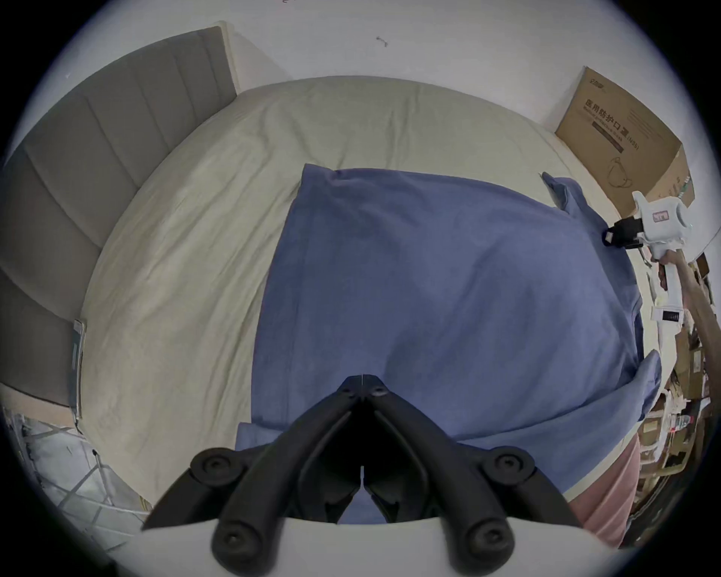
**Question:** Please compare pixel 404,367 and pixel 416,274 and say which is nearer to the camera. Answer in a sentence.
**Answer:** Comparing pixel 404,367 and pixel 416,274, the smaller distance from the camera belongs to pixel 404,367.

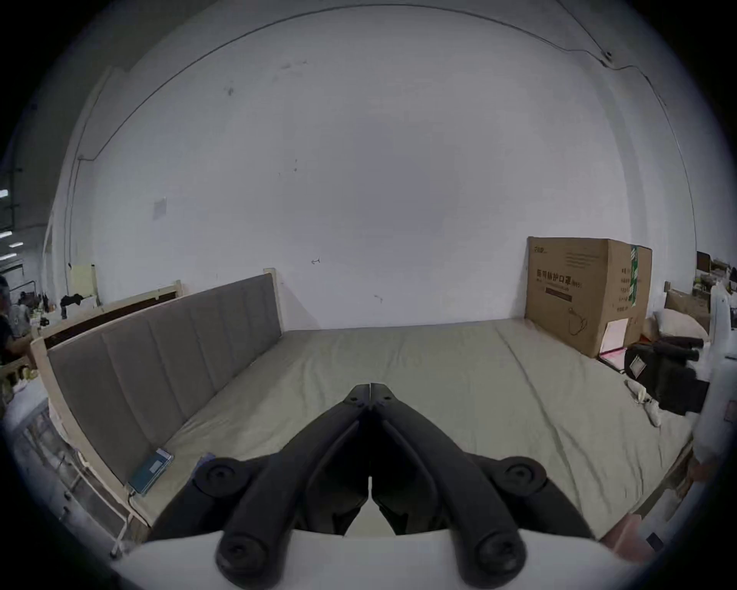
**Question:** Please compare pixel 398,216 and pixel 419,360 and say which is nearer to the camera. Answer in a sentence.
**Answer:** Comparing pixel 398,216 and pixel 419,360, the smaller distance from the camera belongs to pixel 419,360.

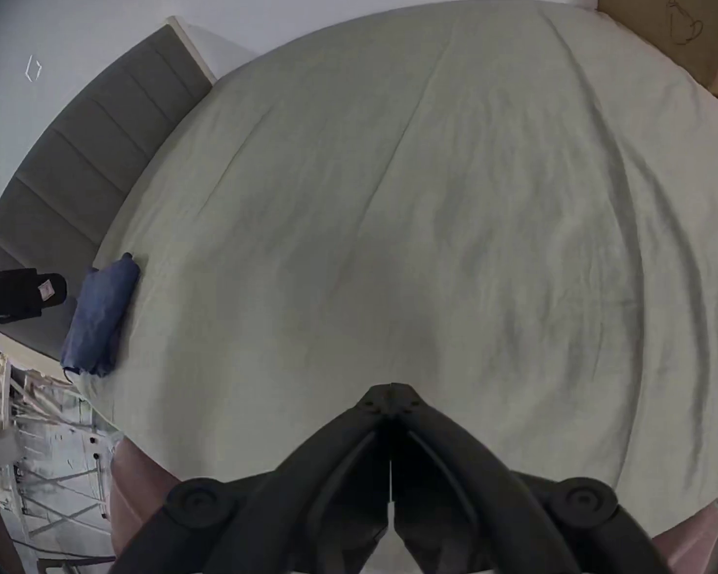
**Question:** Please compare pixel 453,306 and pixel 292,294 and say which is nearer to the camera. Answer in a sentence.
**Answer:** Comparing pixel 453,306 and pixel 292,294, the smaller distance from the camera belongs to pixel 453,306.

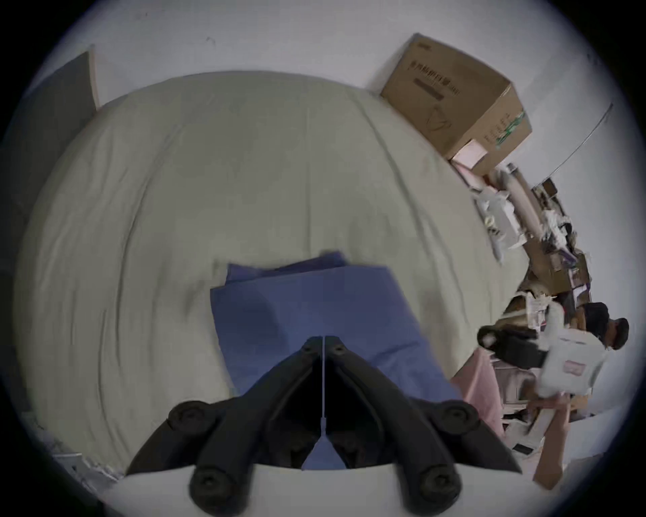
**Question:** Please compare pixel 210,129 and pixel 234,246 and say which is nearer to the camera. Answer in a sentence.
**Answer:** Comparing pixel 210,129 and pixel 234,246, the smaller distance from the camera belongs to pixel 234,246.

